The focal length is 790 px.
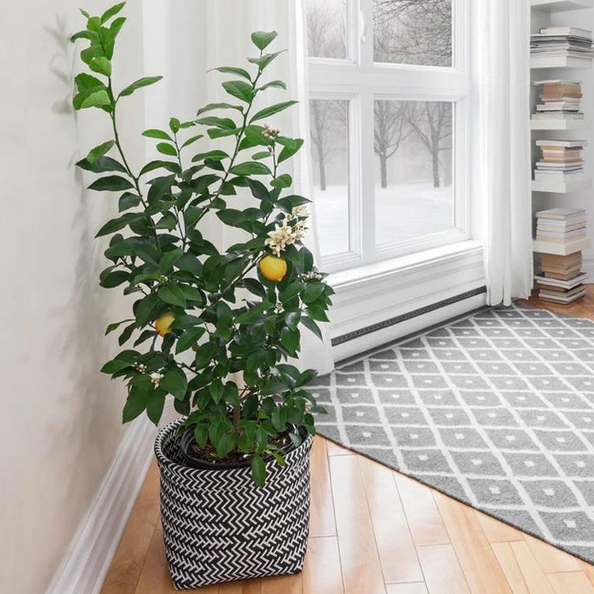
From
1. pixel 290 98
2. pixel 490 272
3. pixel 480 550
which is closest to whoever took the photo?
pixel 480 550

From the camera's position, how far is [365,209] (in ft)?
11.4

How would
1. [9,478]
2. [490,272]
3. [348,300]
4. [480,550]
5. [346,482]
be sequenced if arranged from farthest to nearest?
1. [490,272]
2. [348,300]
3. [346,482]
4. [480,550]
5. [9,478]

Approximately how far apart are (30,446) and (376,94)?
2.51 m

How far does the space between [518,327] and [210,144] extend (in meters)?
1.80

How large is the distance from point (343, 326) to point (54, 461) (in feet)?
6.03

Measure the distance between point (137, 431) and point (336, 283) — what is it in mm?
1207

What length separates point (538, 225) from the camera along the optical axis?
4.15 meters

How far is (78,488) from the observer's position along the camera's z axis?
5.42 ft

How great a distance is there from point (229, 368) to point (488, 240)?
100.0 inches

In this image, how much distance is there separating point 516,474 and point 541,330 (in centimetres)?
154

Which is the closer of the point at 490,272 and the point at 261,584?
the point at 261,584

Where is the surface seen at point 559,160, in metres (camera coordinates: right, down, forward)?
(1.33, -0.69, 4.02)

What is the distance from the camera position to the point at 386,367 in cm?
316

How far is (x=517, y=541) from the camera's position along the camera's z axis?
1.87 m

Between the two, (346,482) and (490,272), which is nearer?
(346,482)

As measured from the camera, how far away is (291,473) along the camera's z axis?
1.68 m

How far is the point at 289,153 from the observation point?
1.62 m

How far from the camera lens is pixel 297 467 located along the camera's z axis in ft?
5.55

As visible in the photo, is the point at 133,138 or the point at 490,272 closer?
the point at 133,138

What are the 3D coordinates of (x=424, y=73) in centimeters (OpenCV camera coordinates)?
(59, -103, 366)

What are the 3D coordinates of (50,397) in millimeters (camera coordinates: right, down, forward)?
(-457, 186, 1464)

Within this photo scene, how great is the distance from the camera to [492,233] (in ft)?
12.7
